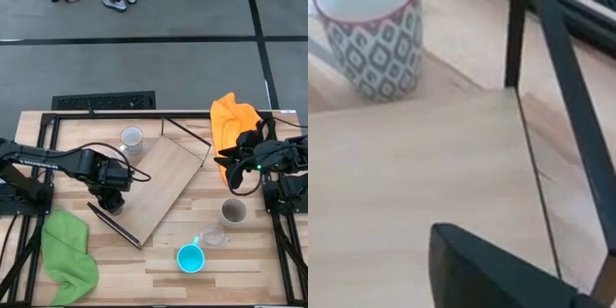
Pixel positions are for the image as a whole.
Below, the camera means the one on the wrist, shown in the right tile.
Query: Less than 80 centimeters between the lens and pixel <415, 144>?
Result: yes
Query: Compute the depth of pixel <501, 190> in camera coordinates. Tell me briefly.
Result: Looks like 40.5 centimeters.
Query: Pixel <315, 63> and pixel <361, 256>: which of them is farther from the lens? Answer in a sentence.
Result: That would be pixel <315, 63>.
